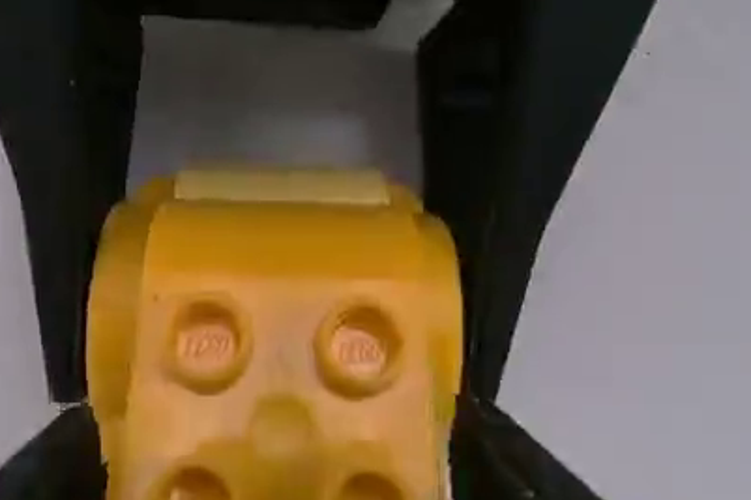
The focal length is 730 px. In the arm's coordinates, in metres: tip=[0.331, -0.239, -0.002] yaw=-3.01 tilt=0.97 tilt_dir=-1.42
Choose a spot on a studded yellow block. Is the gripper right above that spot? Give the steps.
Studded yellow block: at (283, 349)
Going straight down, the gripper lands at: (280, 442)
Gap right in the picture ≈ 0.001 m
Gap up in the picture ≈ 0.008 m
Picture right, in the arm's axes = (cos(yaw), sin(yaw)) = (cos(-3.01), sin(-3.01)) = (-0.991, -0.131)
Picture up, in the arm's axes = (-sin(yaw), cos(yaw)) = (0.131, -0.991)
Move = gap right × picture right + gap up × picture up = 0.001 × (-0.991, -0.131) + 0.008 × (0.131, -0.991) = (0.000, -0.008) m
Target = tip + move = (0.331, -0.239) + (0.000, -0.008) = (0.331, -0.247) m
Length of the move = √(0.000² + (-0.008)²) = 0.008 m
Lined up (within 0.02 m)? 0.008 < 0.02, so yes
